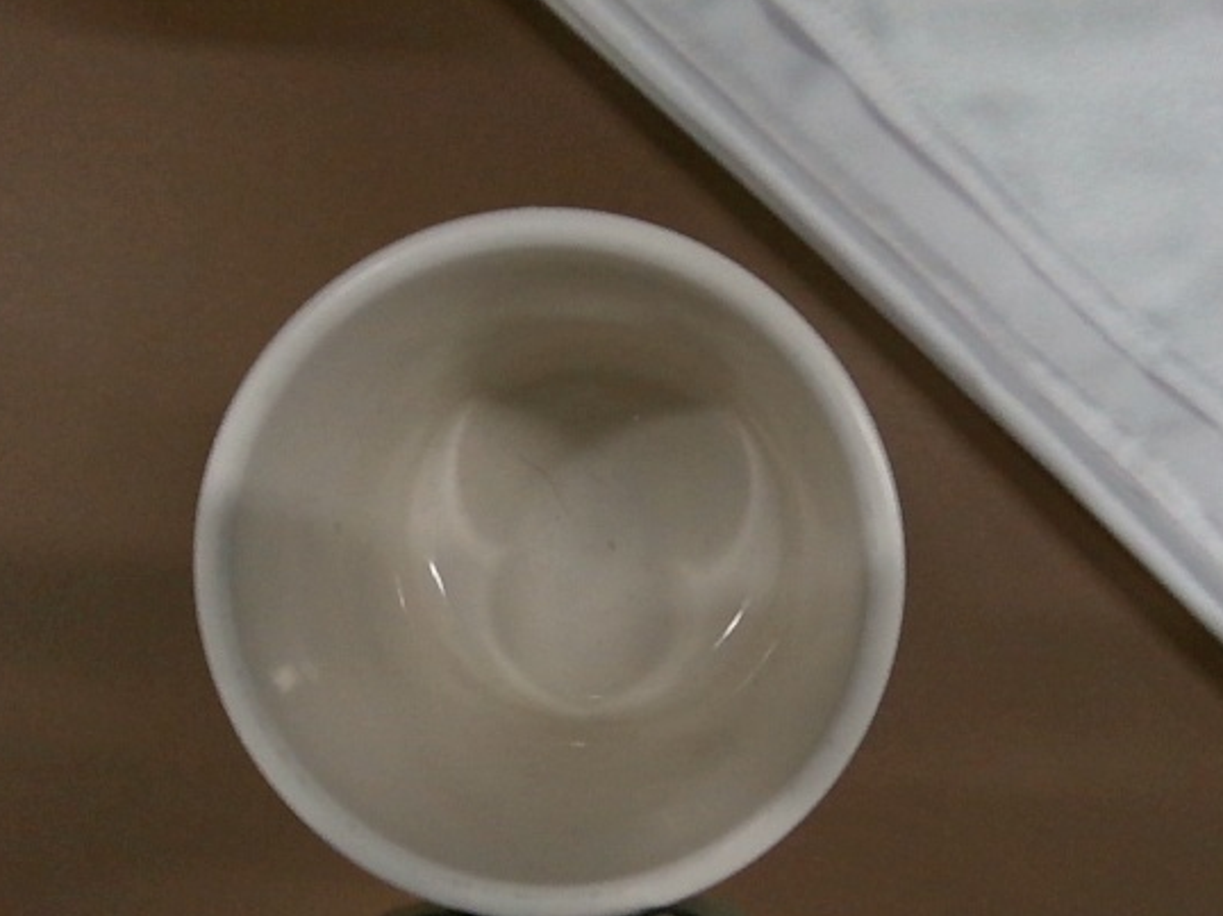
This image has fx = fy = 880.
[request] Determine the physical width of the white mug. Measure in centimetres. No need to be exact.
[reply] About 10 cm.
